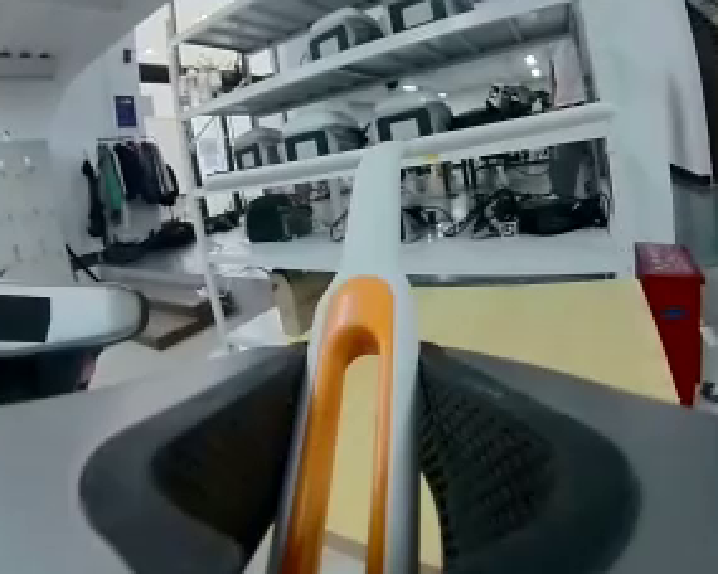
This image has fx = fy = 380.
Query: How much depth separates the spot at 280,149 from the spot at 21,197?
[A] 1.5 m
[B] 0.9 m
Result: A
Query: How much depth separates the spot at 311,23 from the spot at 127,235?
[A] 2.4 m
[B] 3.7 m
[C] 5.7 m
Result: A
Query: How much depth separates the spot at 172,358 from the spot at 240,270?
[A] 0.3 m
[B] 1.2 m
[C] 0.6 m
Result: C
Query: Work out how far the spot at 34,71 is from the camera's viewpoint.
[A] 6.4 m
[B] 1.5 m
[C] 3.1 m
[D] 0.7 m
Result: C
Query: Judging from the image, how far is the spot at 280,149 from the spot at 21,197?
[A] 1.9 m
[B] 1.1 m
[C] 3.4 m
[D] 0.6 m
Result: C
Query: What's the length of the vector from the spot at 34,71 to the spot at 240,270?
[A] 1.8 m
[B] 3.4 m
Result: B
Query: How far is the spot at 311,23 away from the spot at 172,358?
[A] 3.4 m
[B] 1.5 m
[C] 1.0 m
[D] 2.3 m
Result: D
